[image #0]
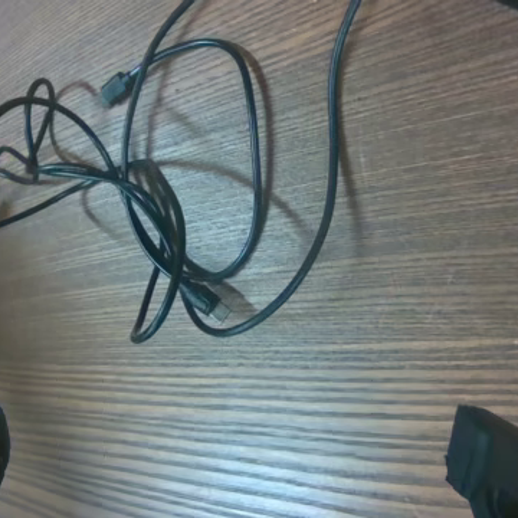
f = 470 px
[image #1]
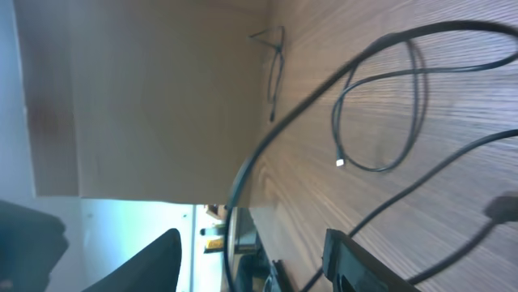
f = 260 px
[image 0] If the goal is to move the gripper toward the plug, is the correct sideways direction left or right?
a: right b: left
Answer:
b
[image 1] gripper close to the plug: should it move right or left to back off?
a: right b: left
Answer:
b
